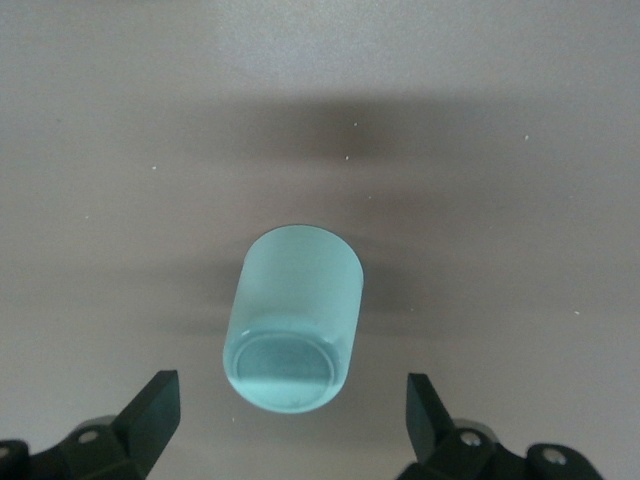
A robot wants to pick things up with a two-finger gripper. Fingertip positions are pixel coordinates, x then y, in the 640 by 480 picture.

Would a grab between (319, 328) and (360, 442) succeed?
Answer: No

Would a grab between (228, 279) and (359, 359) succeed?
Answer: Yes

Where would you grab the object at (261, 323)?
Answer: [[212, 302], [371, 336]]

